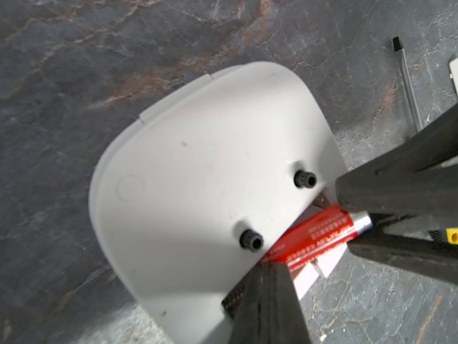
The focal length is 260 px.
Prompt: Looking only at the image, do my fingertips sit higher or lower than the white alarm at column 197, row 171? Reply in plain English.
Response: The fingertips are lower in the image.

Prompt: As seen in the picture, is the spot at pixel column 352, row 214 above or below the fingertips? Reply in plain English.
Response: The spot at pixel column 352, row 214 appears above the fingertips in the picture.

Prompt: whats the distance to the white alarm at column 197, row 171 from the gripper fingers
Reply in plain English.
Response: The separation between the fingertips and the white alarm at column 197, row 171 measures 45 millimetres.

